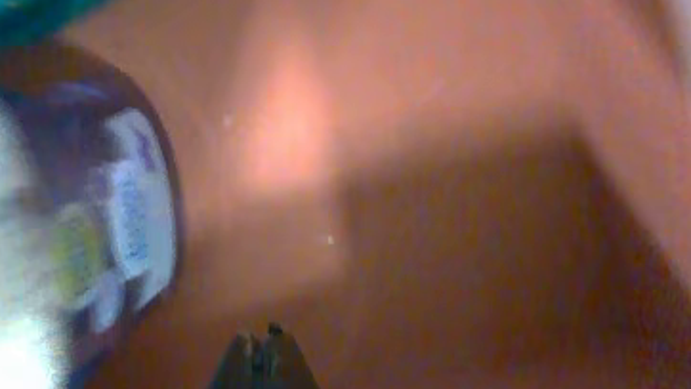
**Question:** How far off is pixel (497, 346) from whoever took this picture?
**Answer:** Maybe 22.1 cm.

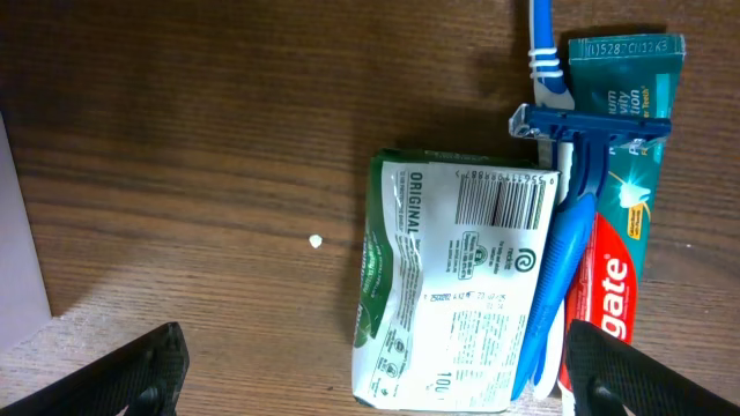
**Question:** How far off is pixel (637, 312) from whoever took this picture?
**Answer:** Maybe 14.9 cm.

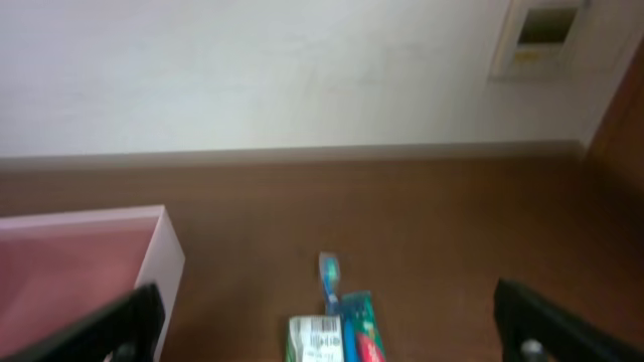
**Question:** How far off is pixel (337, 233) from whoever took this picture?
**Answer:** Maybe 46.6 cm.

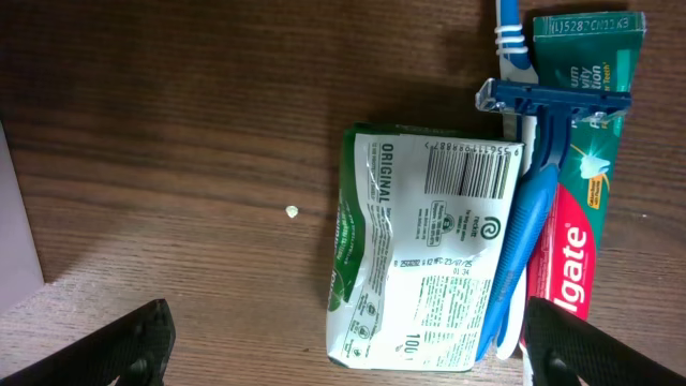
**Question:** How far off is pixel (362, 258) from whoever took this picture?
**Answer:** Maybe 12.0 cm.

